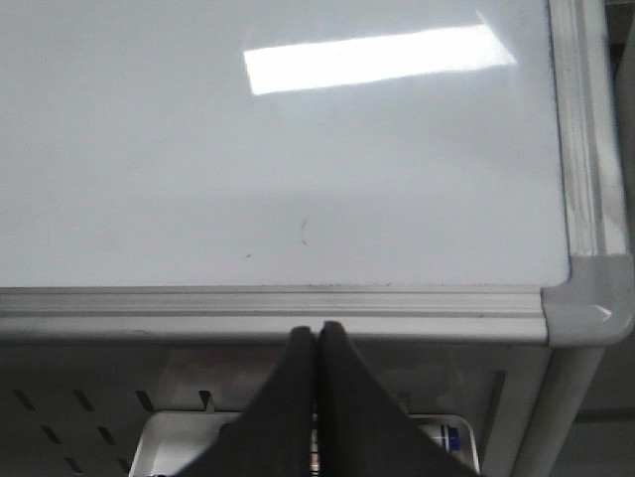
### How far into the scene is pixel column 566, row 63, counting from the camera? No need to be exact.
189 millimeters

### Depth reading at pixel column 451, row 167? No need to be exact.
190 millimeters

### For this image, determine the depth of pixel column 279, row 279. No need to be exact.
190 millimeters

### From where this photo was taken, how far away is pixel column 477, row 31? No need to be exact.
196 millimeters

### Depth of pixel column 420, row 36 from the viewer? No need to be exact.
198 millimeters

### How long would a straight line from pixel column 106, row 177 to pixel column 477, row 31 be? No need to be exact.
163 millimeters

